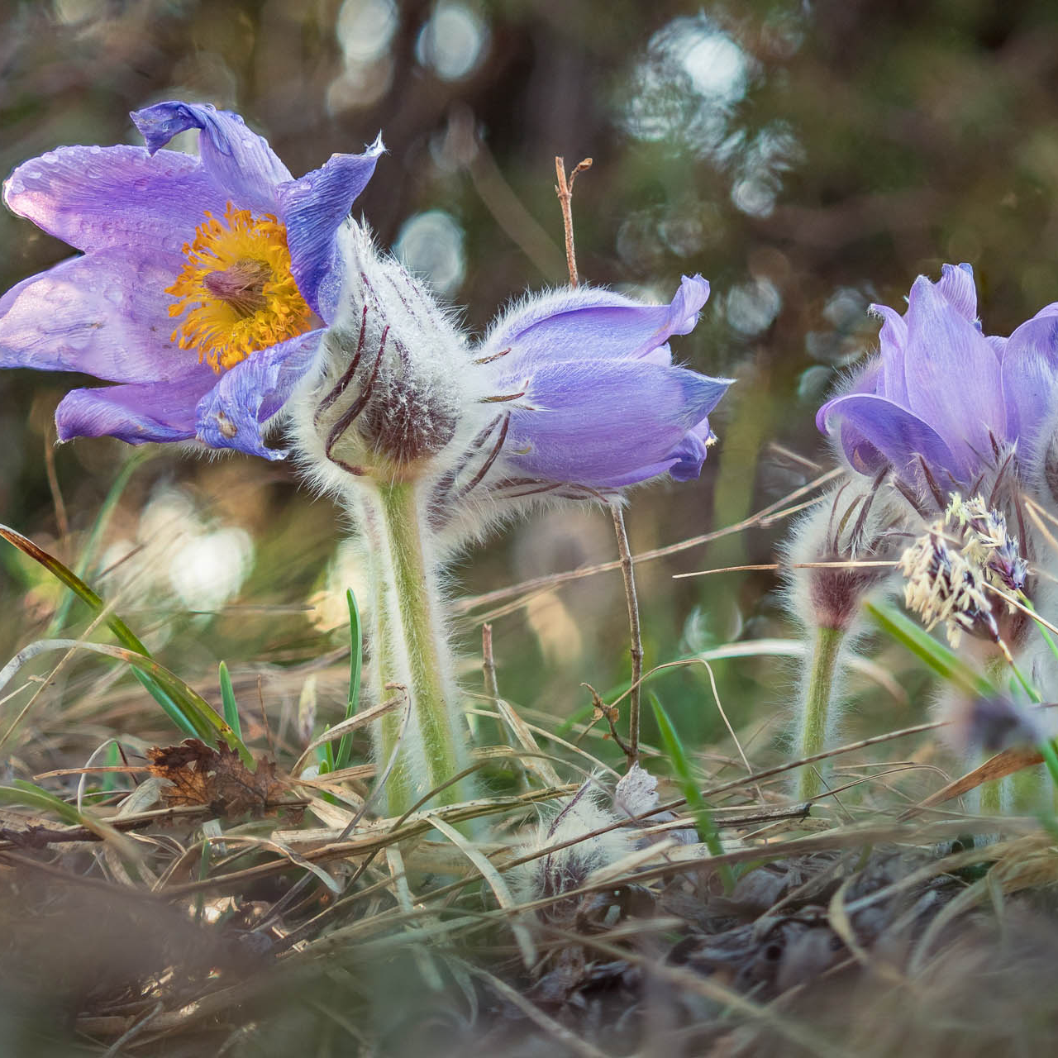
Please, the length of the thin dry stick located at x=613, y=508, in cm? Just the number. 10.1
